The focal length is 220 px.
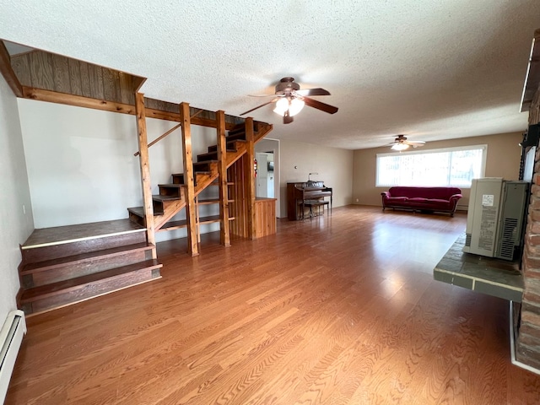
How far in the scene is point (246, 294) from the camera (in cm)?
236

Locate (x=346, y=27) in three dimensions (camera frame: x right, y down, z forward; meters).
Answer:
(0.57, -1.32, 1.65)

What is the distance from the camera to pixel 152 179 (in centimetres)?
412

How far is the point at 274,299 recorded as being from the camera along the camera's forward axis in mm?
2234

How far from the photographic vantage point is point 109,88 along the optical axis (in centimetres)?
353

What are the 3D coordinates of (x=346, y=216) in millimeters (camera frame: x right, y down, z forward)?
(2332, 425, 6719)

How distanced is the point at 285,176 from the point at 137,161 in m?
3.92

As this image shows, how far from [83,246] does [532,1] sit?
4435 millimetres

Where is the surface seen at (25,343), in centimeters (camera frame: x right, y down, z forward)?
(-188, 109, 169)

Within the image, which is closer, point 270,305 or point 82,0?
point 82,0

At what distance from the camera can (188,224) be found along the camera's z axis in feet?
11.8

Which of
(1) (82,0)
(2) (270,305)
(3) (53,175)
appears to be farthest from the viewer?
(3) (53,175)

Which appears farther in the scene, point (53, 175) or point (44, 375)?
point (53, 175)

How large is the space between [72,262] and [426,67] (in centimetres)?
426

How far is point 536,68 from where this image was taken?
1589 mm

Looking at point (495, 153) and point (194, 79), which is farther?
point (495, 153)

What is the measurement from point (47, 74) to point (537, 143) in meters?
5.45

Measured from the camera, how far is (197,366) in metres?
1.47

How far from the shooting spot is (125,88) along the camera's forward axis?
3.69 metres

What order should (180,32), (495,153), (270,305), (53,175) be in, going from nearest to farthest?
(180,32), (270,305), (53,175), (495,153)

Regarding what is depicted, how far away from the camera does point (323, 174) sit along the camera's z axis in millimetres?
7938

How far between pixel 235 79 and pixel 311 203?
455 centimetres

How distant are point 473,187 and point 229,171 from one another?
4.02 metres
